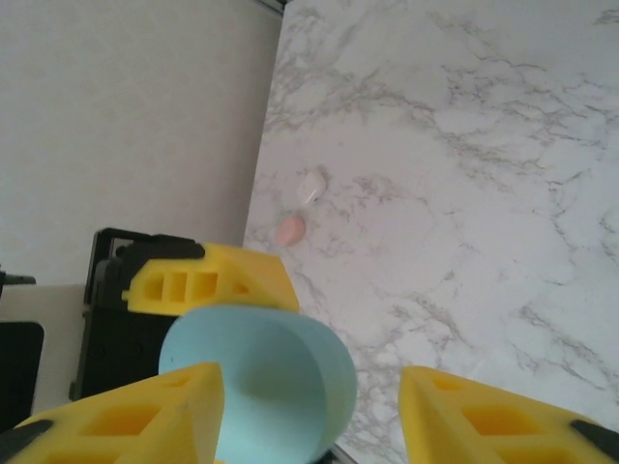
point column 406, row 292 z distance from camera: 47 cm
point column 83, row 320 camera range: 16 cm
point column 311, row 145 depth beyond point column 584, row 288: 31 cm
point column 565, row 120 distance to camera: 35 cm
point column 56, row 197/point column 290, row 348 closer to camera: Point column 290, row 348
3D dist point column 83, row 320 to point column 290, row 348: 12 cm
